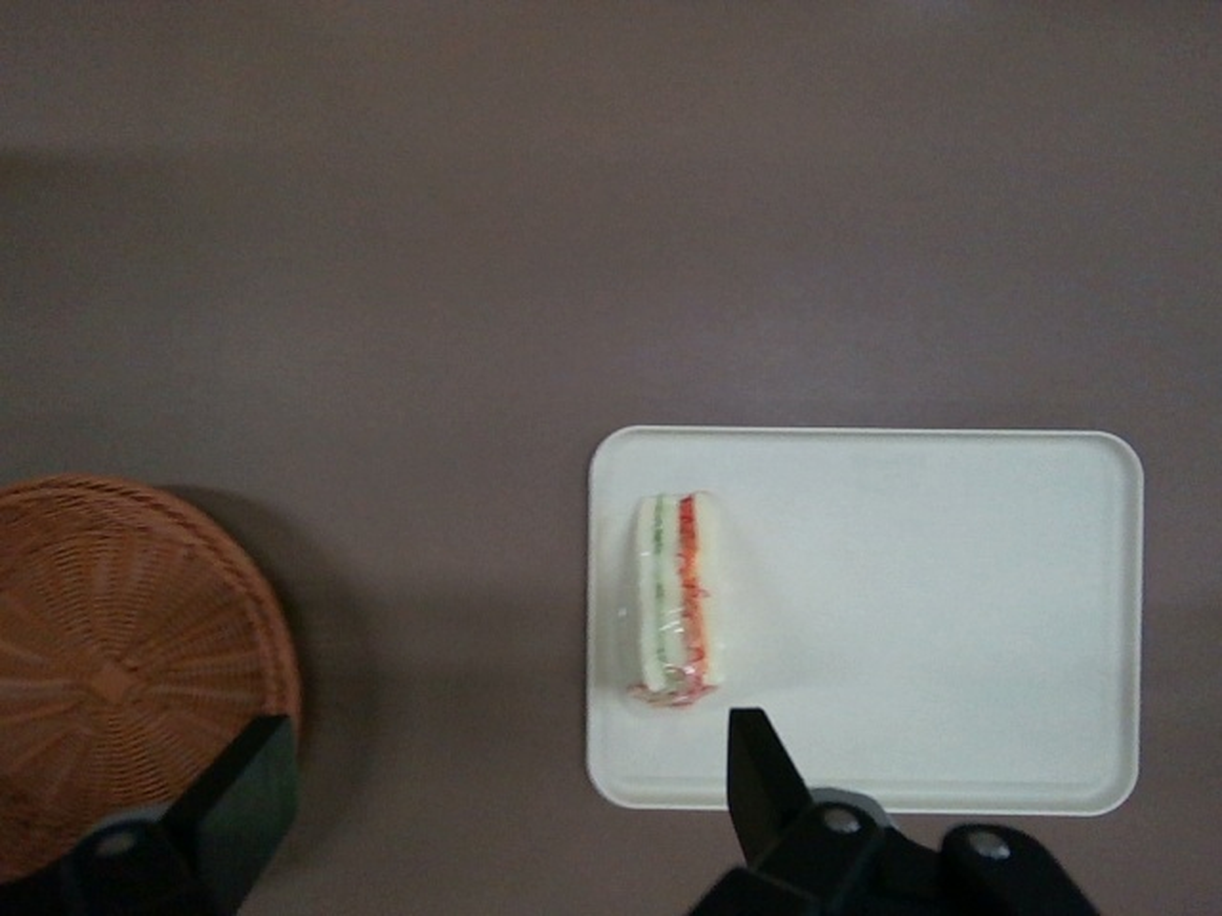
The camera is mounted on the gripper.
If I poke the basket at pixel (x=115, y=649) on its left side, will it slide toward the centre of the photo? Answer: Yes
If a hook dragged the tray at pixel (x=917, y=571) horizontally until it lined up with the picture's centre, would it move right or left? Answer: Left
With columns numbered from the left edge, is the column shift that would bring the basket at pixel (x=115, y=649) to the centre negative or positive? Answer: Positive
